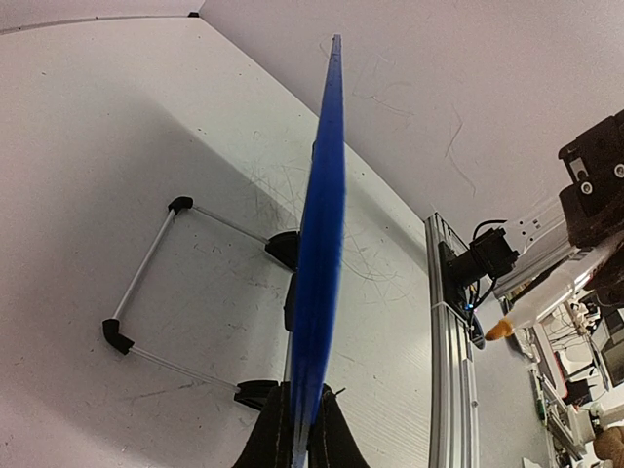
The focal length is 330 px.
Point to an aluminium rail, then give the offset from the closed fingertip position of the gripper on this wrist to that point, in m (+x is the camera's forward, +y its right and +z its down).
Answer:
(451, 341), offset (0.380, 0.236, 0.130)

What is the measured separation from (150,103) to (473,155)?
2.111ft

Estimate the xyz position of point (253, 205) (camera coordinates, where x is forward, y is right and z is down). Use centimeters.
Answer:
(36.8, -5.6, -2.5)

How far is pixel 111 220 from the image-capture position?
23.5 centimetres

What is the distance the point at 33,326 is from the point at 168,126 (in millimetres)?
263

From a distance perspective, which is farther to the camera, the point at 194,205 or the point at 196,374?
the point at 194,205

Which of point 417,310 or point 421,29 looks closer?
point 417,310

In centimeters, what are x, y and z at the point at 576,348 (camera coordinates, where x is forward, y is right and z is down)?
(221.6, 253.1, 111.8)

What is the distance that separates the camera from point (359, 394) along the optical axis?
0.985 ft

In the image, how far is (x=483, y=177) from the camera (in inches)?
26.89

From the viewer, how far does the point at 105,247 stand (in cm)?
22.0

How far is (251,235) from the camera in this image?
0.336m

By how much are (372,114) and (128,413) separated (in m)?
0.682

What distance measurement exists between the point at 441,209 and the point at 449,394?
1.556ft

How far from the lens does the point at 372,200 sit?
0.605 metres

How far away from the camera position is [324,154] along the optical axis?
6.0 cm

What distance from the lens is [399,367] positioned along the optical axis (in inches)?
14.43

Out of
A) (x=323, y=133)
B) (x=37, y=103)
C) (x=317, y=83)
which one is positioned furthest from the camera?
(x=317, y=83)
